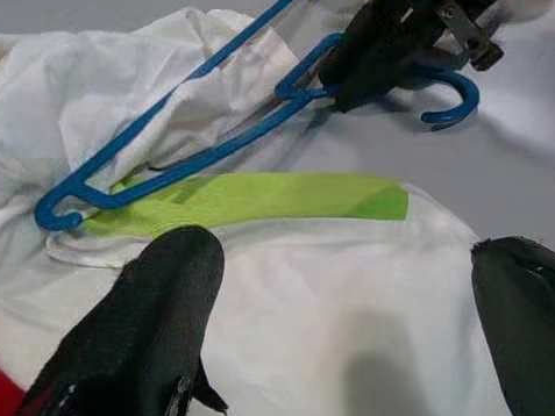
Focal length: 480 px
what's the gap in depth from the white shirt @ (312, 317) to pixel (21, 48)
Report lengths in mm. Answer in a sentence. In this image, pixel (21, 48) is behind the white shirt @ (312, 317) by roughly 84 millimeters.
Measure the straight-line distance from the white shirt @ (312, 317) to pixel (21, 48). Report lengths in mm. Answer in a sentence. In the real scene, the white shirt @ (312, 317) and pixel (21, 48) are separated by 210 millimeters, point to point.
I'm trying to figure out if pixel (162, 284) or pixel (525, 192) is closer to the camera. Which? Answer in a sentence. Out of pixel (162, 284) and pixel (525, 192), closest to the camera is pixel (162, 284).
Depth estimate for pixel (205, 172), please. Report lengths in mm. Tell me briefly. The distance between the lens and pixel (205, 172) is 265 millimeters.
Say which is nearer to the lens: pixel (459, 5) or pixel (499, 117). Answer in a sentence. Of pixel (459, 5) and pixel (499, 117), nearest the camera position is pixel (459, 5).
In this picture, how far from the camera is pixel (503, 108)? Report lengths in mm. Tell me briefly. The range from the camera to pixel (503, 108) is 251 millimeters.
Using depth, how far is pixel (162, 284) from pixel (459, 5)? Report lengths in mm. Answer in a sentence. The real-world distance between pixel (162, 284) and pixel (459, 5) is approximately 197 millimeters.
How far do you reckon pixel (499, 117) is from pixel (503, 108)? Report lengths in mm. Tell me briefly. The distance of pixel (499, 117) from pixel (503, 108) is about 7 millimeters.
